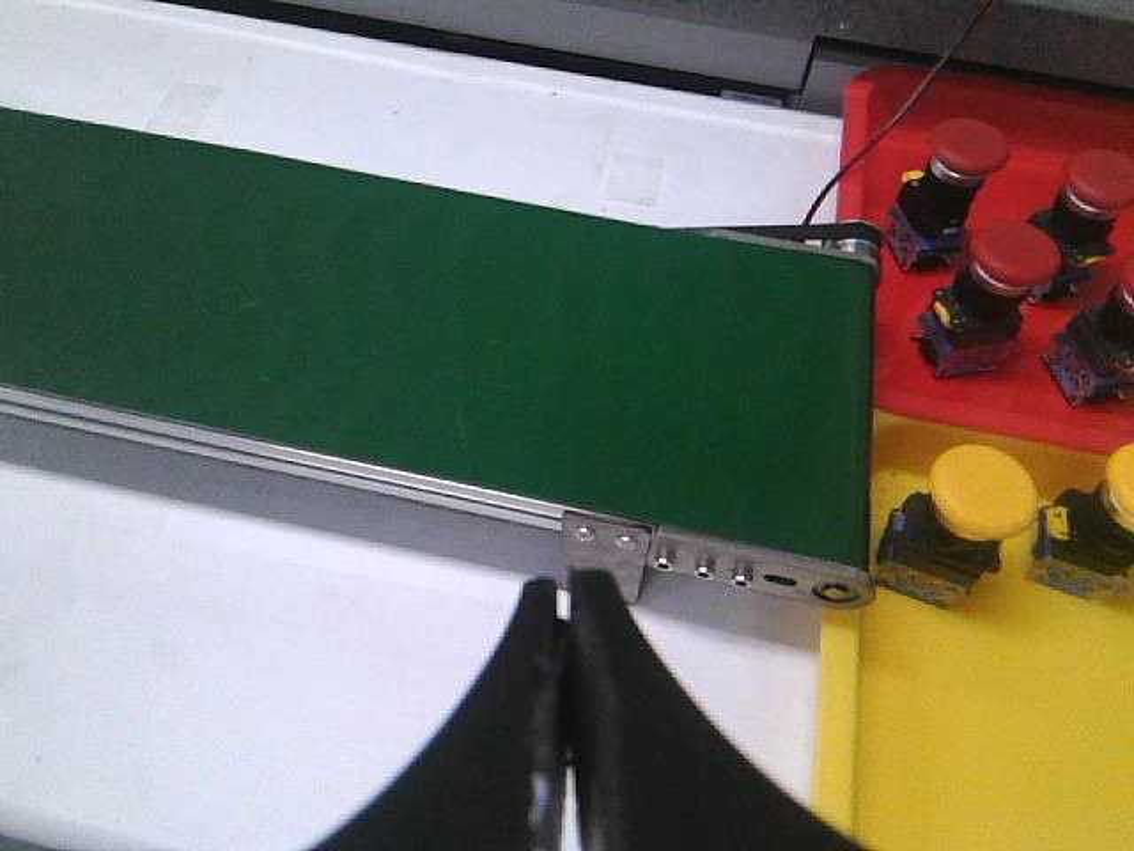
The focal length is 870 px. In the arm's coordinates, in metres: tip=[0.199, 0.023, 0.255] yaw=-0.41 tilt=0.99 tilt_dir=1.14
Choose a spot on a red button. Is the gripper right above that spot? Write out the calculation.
Red button: pixel (970, 146)
Spot straight below the gripper: below the picture
Gap right in the picture ≈ 0.196 m
Gap up in the picture ≈ 0.305 m
Picture right, in the arm's axes = (cos(yaw), sin(yaw)) = (cos(-0.41), sin(-0.41)) = (0.917, -0.399)
Picture up, in the arm's axes = (-sin(yaw), cos(yaw)) = (0.399, 0.917)
Move = gap right × picture right + gap up × picture up = 0.196 × (0.917, -0.399) + 0.305 × (0.399, 0.917) = (0.301, 0.201) m
Target = tip + move = (0.199, 0.023) + (0.301, 0.201) = (0.500, 0.224) m
Distance to move = √(0.301² + 0.201²) = 0.362 m
Lined up (within 0.02 m)? 0.362 ≥ 0.02, so no
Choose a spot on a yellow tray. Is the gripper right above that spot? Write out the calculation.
Yellow tray: pixel (978, 718)
Spot straight below the gripper: below the picture
Gap right in the picture ≈ 0.164 m
Gap up in the picture ≈ 0.062 m
Picture right, in the arm's axes = (cos(yaw), sin(yaw)) = (cos(-0.41), sin(-0.41)) = (0.917, -0.399)
Picture up, in the arm's axes = (-sin(yaw), cos(yaw)) = (0.399, 0.917)
Move = gap right × picture right + gap up × picture up = 0.164 × (0.917, -0.399) + 0.062 × (0.399, 0.917) = (0.175, -0.009) m
Target = tip + move = (0.199, 0.023) + (0.175, -0.009) = (0.374, 0.014) m
Distance to move = √(0.175² + (-0.009)²) = 0.175 m
Lined up (within 0.02 m)? 0.175 ≥ 0.02, so no
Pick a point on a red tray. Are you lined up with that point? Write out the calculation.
Red tray: pixel (1017, 399)
Spot straight below the gripper: below the picture
Gap right in the picture ≈ 0.224 m
Gap up in the picture ≈ 0.214 m
Picture right, in the arm's axes = (cos(yaw), sin(yaw)) = (cos(-0.41), sin(-0.41)) = (0.917, -0.399)
Picture up, in the arm's axes = (-sin(yaw), cos(yaw)) = (0.399, 0.917)
Move = gap right × picture right + gap up × picture up = 0.224 × (0.917, -0.399) + 0.214 × (0.399, 0.917) = (0.291, 0.107) m
Target = tip + move = (0.199, 0.023) + (0.291, 0.107) = (0.490, 0.130) m
Distance to move = √(0.291² + 0.107²) = 0.310 m
Lined up (within 0.02 m)? 0.310 ≥ 0.02, so no
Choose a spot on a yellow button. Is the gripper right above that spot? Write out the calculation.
Yellow button: pixel (982, 491)
Spot straight below the gripper: below the picture
Gap right in the picture ≈ 0.151 m
Gap up in the picture ≈ 0.119 m
Picture right, in the arm's axes = (cos(yaw), sin(yaw)) = (cos(-0.41), sin(-0.41)) = (0.917, -0.399)
Picture up, in the arm's axes = (-sin(yaw), cos(yaw)) = (0.399, 0.917)
Move = gap right × picture right + gap up × picture up = 0.151 × (0.917, -0.399) + 0.119 × (0.399, 0.917) = (0.186, 0.049) m
Target = tip + move = (0.199, 0.023) + (0.186, 0.049) = (0.385, 0.072) m
Distance to move = √(0.186² + 0.049²) = 0.192 m
Lined up (within 0.02 m)? 0.192 ≥ 0.02, so no
